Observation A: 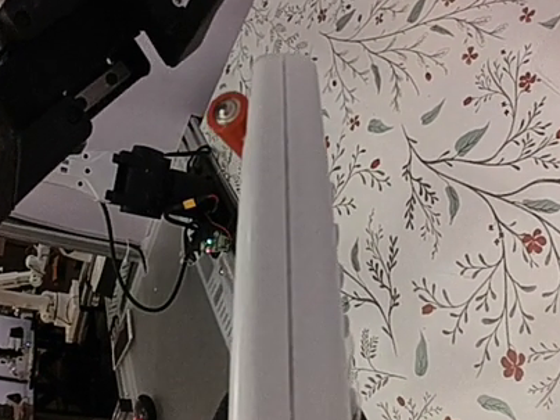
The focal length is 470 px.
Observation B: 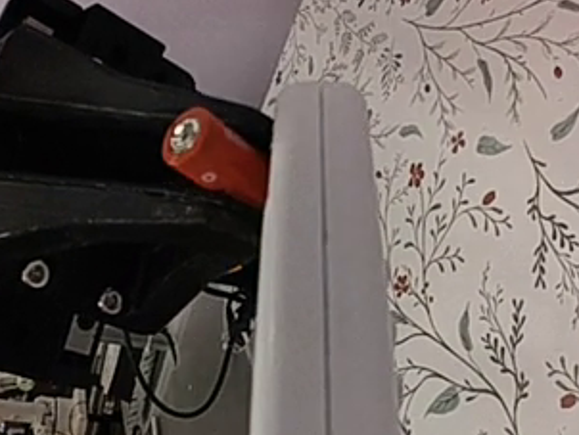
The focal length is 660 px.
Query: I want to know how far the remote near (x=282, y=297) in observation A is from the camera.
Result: 67 mm
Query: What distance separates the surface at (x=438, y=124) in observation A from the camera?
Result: 333 mm
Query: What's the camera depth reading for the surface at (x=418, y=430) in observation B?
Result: 388 mm
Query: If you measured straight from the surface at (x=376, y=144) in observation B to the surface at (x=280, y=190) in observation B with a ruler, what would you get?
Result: 427 mm
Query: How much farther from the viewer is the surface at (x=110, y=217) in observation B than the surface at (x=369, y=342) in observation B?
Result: 41 mm
